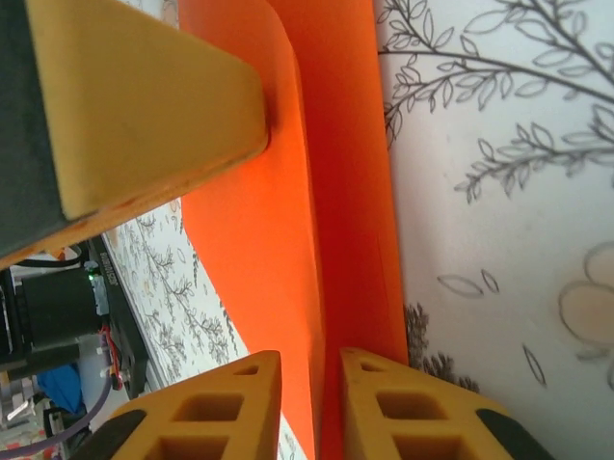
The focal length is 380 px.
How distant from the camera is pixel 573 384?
61 mm

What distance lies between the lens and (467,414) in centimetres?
6.3

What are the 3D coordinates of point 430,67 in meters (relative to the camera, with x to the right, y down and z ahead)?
(0.024, -0.031, 0.072)

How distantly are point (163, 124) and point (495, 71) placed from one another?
0.185 feet

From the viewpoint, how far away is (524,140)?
0.200 ft

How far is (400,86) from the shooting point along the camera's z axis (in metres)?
0.078

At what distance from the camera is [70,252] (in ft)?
1.226

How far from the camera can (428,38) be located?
7.1 centimetres

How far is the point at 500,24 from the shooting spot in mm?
61

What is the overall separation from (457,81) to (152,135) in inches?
2.14

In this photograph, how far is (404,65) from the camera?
7.6cm

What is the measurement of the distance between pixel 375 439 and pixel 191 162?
55 mm

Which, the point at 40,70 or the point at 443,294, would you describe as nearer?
the point at 40,70

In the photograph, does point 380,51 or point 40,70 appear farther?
point 380,51

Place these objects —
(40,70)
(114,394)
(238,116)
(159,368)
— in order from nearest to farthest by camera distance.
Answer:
(40,70) → (238,116) → (159,368) → (114,394)

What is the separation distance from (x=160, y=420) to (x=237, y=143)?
0.168 feet

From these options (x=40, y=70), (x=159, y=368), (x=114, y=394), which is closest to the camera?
(x=40, y=70)

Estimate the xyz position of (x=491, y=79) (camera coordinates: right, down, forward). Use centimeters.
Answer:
(3.1, -2.5, 6.4)

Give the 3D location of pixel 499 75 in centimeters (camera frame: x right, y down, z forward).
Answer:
(3.2, -2.6, 6.3)

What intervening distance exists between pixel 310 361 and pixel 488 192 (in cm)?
6.1

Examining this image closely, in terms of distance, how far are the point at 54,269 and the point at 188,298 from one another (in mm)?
229

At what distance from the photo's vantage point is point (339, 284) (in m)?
0.095

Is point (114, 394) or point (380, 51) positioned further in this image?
point (114, 394)
